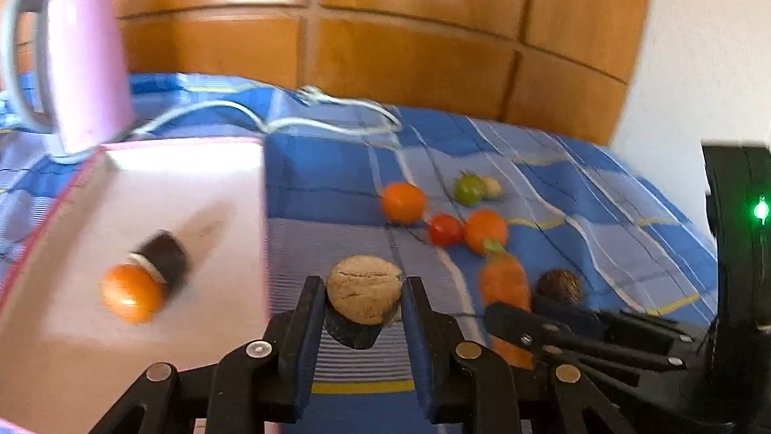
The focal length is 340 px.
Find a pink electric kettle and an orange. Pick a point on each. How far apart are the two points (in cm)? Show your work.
Pink electric kettle: at (85, 97), depth ≈ 28.0 cm
Orange: at (405, 203), depth ≈ 28.3 cm
Gap in the image plane ≈ 38.2 cm
Depth gap = 28.3 - 28.0 = 0.3 cm
Straight-line distance = √(gap in the image plane² + depth gap²) = √(38.2² + 0.3²) = 38.2 cm
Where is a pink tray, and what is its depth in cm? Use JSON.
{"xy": [126, 190], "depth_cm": 26.9}
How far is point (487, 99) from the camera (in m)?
0.595
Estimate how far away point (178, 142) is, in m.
0.308
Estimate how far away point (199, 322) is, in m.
0.176
